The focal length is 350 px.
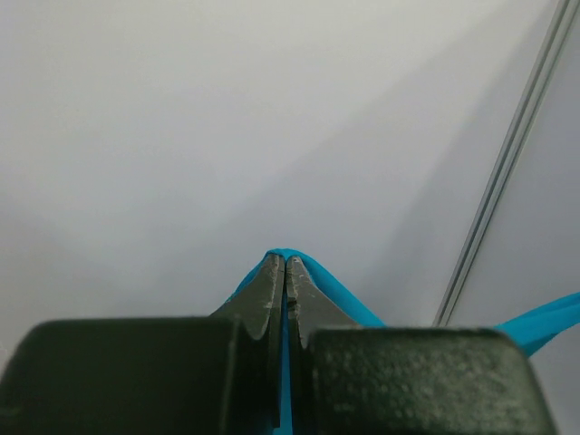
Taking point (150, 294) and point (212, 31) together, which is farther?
point (150, 294)

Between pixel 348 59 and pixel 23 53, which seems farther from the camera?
pixel 348 59

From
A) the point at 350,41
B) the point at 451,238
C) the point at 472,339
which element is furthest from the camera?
the point at 451,238

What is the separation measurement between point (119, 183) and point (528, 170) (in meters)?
0.824

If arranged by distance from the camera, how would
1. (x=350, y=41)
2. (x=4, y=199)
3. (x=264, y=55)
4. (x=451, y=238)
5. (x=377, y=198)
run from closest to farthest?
1. (x=4, y=199)
2. (x=264, y=55)
3. (x=350, y=41)
4. (x=377, y=198)
5. (x=451, y=238)

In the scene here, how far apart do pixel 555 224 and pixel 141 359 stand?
91.6 cm

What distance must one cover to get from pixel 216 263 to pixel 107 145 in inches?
9.57

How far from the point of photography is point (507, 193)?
2.715 ft

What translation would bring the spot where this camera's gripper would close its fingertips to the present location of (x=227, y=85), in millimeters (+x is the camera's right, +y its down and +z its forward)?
(-84, -201, 323)

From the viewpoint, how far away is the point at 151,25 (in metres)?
0.407

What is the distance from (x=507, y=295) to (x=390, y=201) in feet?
1.363

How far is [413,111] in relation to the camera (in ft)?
2.096

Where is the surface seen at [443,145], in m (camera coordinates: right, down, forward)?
(0.309, -0.153, 0.713)

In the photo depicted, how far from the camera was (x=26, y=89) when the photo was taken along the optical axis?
37.7cm

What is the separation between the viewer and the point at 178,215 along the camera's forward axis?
51.6cm

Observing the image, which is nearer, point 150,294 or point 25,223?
point 25,223

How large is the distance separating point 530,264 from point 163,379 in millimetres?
947

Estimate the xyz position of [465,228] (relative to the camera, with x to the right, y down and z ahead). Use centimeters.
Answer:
(43.5, 2.0, 87.9)

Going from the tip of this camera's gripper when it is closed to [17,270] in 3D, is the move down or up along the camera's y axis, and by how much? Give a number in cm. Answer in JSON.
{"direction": "down", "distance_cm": 4.4}

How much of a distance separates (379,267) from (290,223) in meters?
0.278

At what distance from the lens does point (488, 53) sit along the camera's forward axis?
66.5 centimetres

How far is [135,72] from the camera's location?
0.417 meters

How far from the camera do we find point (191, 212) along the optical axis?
0.523 m

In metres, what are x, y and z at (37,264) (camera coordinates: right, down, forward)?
(-0.329, 0.056, 0.452)

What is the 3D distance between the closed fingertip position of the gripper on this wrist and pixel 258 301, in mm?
55

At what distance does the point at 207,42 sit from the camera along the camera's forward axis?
0.441m

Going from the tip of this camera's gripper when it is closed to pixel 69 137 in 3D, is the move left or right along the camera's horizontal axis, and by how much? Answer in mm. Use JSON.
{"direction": "left", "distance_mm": 260}
